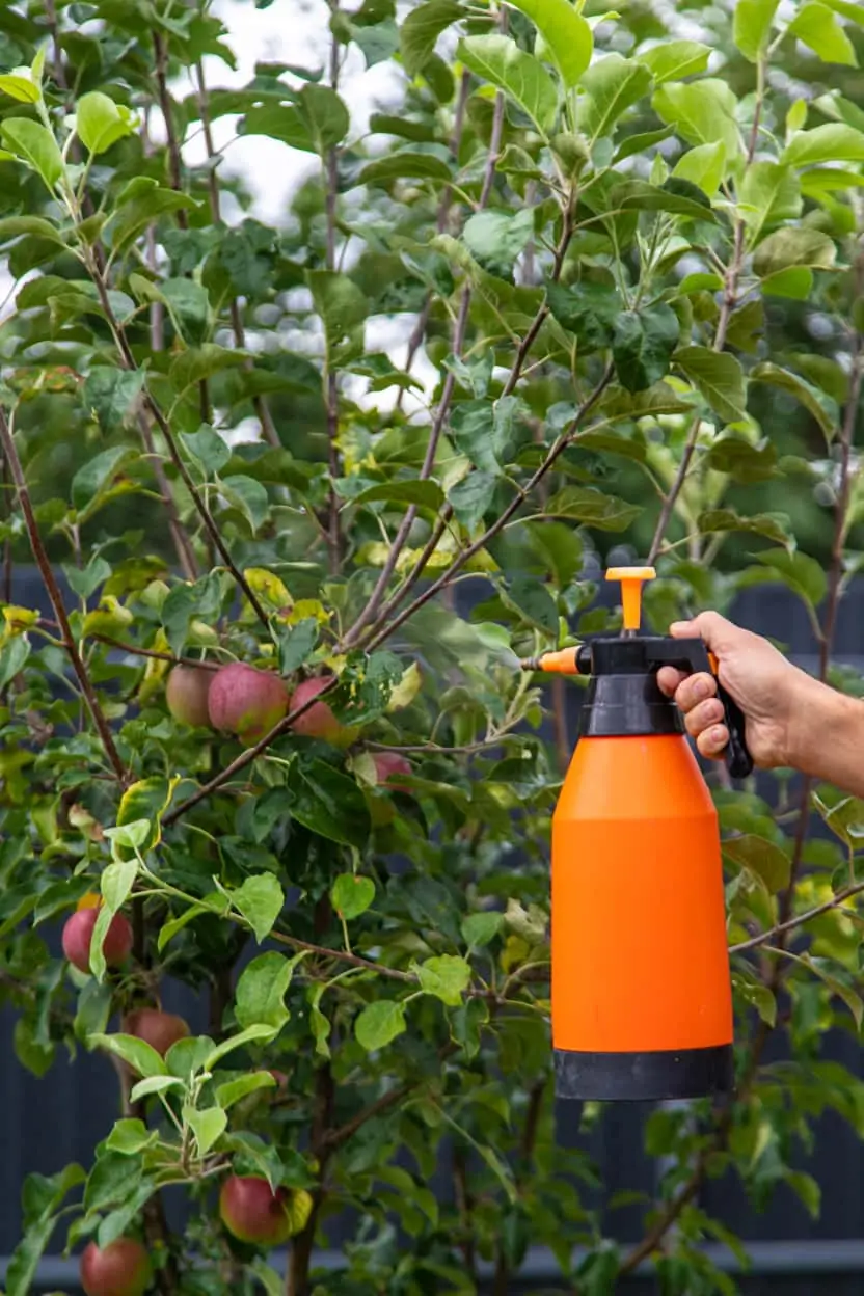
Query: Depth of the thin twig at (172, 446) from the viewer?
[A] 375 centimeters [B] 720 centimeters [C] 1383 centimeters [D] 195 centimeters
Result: [D] 195 centimeters
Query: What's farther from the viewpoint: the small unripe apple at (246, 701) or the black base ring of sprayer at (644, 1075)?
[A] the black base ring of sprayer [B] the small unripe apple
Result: [B] the small unripe apple
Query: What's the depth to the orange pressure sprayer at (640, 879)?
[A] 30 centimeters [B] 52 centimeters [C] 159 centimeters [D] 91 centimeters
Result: [C] 159 centimeters
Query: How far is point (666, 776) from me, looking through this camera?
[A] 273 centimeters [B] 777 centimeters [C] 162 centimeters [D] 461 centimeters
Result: [C] 162 centimeters
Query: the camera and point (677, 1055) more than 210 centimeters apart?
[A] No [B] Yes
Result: [A] No
